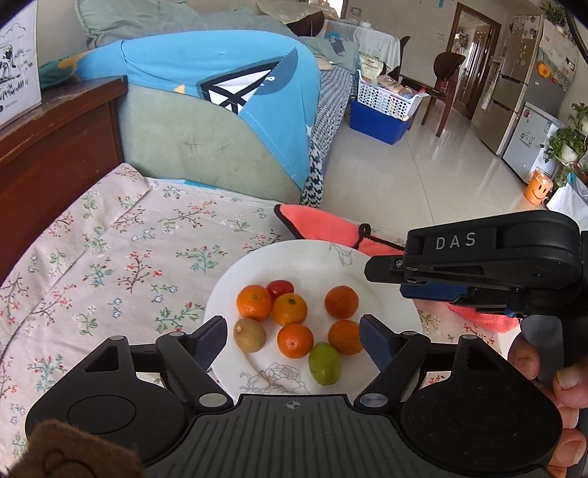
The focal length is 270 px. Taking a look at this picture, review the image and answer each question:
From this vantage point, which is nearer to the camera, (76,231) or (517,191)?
(76,231)

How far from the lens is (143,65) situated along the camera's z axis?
282 mm

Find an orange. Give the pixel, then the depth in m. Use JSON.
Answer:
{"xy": [344, 336], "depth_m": 0.219}

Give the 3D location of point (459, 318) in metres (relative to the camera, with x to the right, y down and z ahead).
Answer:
(0.200, 0.078, 0.286)

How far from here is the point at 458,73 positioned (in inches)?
63.46

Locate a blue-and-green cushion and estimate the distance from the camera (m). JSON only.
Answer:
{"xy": [206, 110], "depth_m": 0.324}

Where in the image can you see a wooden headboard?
[55,147]

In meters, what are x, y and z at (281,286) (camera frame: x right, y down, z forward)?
(-0.012, 0.030, 0.254)

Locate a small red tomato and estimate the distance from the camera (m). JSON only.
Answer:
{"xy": [280, 286], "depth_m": 0.254}

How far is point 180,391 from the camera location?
67mm

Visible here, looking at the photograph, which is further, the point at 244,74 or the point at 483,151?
the point at 483,151

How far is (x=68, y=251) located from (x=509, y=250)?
398 millimetres

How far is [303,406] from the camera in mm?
59

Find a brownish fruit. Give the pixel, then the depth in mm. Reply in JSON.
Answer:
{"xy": [249, 335], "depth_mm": 212}

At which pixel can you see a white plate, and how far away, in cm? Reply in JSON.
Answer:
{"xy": [312, 261], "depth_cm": 29.8}

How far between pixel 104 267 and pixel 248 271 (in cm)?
17.3

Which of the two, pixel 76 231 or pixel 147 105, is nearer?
pixel 76 231

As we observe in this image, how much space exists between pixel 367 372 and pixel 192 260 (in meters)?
0.216

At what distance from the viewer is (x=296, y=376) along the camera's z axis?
213 millimetres

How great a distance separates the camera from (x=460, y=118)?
3.112 metres

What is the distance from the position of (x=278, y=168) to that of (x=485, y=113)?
3.435 metres

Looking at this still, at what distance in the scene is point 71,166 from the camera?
26.9 cm

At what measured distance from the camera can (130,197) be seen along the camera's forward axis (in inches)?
13.62
